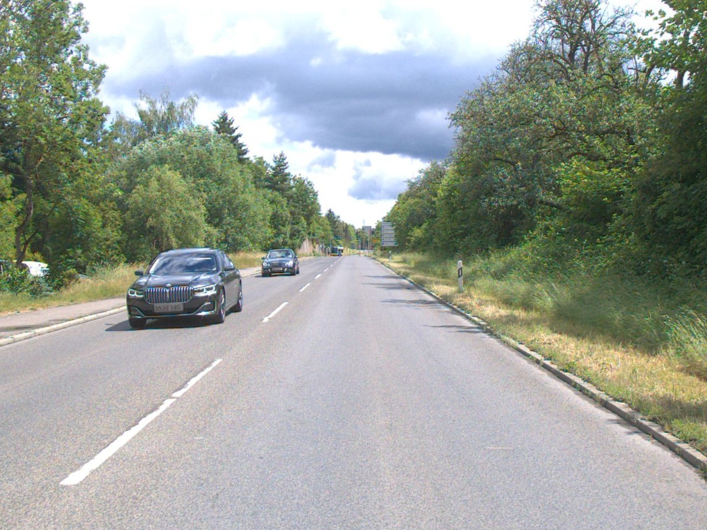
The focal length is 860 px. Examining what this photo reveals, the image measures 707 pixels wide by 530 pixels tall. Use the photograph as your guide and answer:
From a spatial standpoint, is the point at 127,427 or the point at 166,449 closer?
the point at 166,449

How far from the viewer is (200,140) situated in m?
72.4

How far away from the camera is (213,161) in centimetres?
6998

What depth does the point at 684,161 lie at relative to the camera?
55.5ft

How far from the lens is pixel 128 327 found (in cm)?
1839

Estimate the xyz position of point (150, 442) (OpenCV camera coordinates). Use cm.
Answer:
(-157, 131, 677)

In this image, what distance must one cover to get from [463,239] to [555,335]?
38233mm

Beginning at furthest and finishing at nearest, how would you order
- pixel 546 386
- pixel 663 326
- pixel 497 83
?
pixel 497 83 → pixel 663 326 → pixel 546 386

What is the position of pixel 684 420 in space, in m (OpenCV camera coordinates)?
(2.72, 1.21, 7.05)

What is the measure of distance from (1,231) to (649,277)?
1684 inches

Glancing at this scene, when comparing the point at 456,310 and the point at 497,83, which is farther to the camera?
the point at 497,83

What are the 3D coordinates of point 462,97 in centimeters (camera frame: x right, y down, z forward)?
(459, -671, 3605)

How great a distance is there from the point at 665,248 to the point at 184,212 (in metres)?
39.8

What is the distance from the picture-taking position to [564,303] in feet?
58.9

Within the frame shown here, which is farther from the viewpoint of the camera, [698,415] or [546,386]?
[546,386]

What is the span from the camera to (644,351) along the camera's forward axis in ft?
42.2

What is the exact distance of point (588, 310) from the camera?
1619 cm

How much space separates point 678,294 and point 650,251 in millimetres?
2052

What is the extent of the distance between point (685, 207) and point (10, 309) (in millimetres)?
15903

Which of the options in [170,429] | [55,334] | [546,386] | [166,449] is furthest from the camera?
[55,334]

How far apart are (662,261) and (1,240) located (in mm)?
39365

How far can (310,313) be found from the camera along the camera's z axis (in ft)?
64.9

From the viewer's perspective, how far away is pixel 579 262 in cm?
2477
